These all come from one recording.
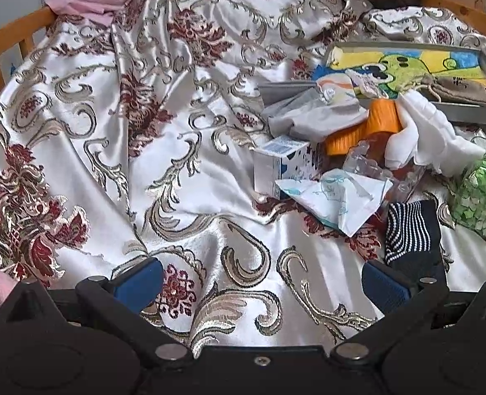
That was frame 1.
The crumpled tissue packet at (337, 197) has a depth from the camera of 11 inches.
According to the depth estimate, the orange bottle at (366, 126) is 12 inches from the camera.
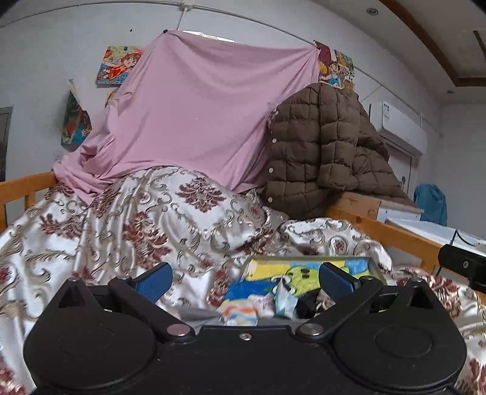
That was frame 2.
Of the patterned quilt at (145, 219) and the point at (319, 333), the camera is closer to the point at (319, 333).
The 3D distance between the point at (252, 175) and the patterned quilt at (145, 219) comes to 32 inches.
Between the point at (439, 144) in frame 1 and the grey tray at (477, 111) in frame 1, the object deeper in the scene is the grey tray at (477, 111) in frame 1.
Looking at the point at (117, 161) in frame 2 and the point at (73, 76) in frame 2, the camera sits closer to the point at (117, 161) in frame 2.
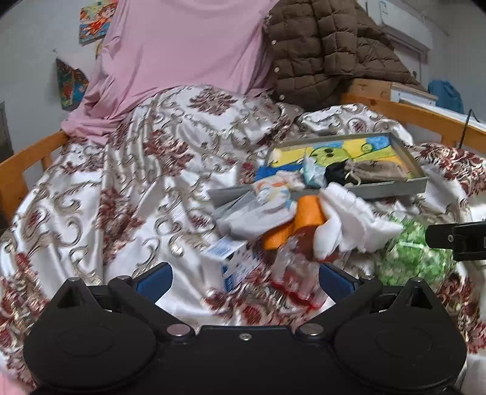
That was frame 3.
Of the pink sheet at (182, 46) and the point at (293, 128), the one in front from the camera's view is the point at (293, 128).
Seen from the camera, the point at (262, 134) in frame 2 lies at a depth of 53 inches.
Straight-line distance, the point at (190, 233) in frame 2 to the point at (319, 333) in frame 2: 25 inches.
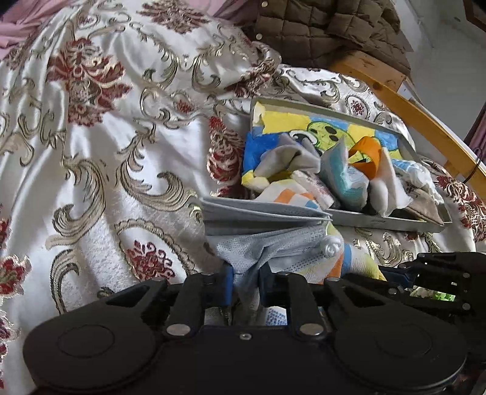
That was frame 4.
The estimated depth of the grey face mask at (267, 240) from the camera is 5 inches.
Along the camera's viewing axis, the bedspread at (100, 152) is 8 inches out.
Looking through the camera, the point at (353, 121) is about 17 inches away.
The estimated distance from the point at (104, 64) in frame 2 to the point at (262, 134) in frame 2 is 48 inches.
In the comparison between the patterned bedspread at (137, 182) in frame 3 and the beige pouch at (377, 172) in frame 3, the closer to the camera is the beige pouch.
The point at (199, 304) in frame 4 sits 3 inches from the camera.
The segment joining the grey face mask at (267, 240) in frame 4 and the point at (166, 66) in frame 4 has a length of 14 inches.
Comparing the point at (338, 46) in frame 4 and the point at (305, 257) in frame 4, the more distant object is the point at (338, 46) in frame 4.
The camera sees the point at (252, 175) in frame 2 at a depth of 53 inches.
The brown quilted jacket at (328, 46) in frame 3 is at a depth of 27 inches.
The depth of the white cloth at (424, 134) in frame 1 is 11 inches.
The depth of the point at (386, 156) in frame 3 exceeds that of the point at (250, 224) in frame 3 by 8 inches.
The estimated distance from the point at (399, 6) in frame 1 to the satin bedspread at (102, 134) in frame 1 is 37 inches.
